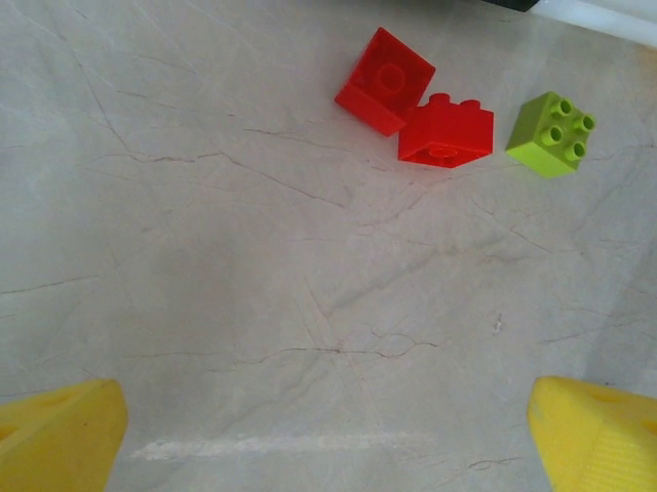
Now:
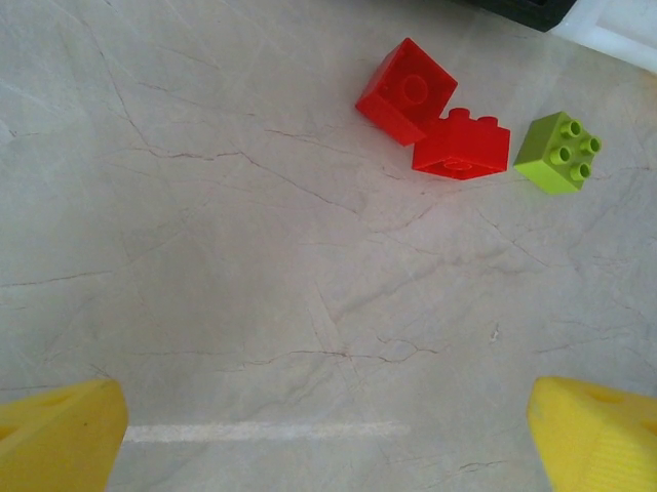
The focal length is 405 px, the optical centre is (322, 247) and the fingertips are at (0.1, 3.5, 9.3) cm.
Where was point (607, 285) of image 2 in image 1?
[617, 269]
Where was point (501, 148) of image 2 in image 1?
[485, 131]
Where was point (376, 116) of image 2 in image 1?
[355, 108]
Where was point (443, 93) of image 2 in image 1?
[421, 80]
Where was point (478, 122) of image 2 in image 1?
[460, 106]
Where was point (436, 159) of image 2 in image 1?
[419, 146]
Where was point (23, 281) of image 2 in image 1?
[12, 289]
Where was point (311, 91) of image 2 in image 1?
[289, 89]
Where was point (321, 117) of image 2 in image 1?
[301, 113]
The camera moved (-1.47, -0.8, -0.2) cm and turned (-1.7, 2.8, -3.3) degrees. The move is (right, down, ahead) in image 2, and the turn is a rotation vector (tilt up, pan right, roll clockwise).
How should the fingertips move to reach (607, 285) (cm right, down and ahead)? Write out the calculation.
In image 1: (617, 269)
Lens distortion: small
With the camera's turn undone = (617, 269) rotated by (1.7, -2.8, 3.3) degrees = (586, 272)
Parallax in x = 586 − 607 = -21 px
Pixels from centre = 586 − 322 = 264 px
Depth = (focal length × move right − pixels from centre × move ahead) / parallax = (405 × (-1.47) − 264 × (-0.2)) / (-21) = (-595.35 − (-52.8)) / (-21) = -542.55 / (-21) = 25.8 cm
Right of the camera ≈ 18.4 cm
Down from the camera ≈ 2.5 cm
Offset = (right, down, depth) − fingertips = (18.4, 2.5, 25.8) − (0.1, 3.5, 9.3) = (18.3, -1.0, 16.5) cm
Would the fingertips close on that exact spot? no
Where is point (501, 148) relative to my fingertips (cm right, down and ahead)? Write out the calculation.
In image 1: (485, 131)
Lens distortion: small
With the camera's turn undone = (485, 131) rotated by (1.7, -2.8, 3.3) degrees = (470, 129)
Parallax in x = 470 − 501 = -31 px
Pixels from centre = 470 − 322 = 148 px
Depth = (focal length × move right − pixels from centre × move ahead) / parallax = (405 × (-1.47) − 148 × (-0.2)) / (-31) = (-595.35 − (-29.6)) / (-31) = -565.75 / (-31) = 18.2 cm
Right of the camera = (x − centre x) × depth / focal length = (501 − 322) × 18.2 / 405 = 8.0 cm
Down from the camera = (y − centre y) × depth / focal length = (148 − 247) × 18.2 / 405 = -4.4 cm
Offset = (right, down, depth) − fingertips = (8.0, -4.4, 18.2) − (0.1, 3.5, 9.3) = (7.9, -7.9, 8.9) cm
Would the fingertips close on that exact spot? no
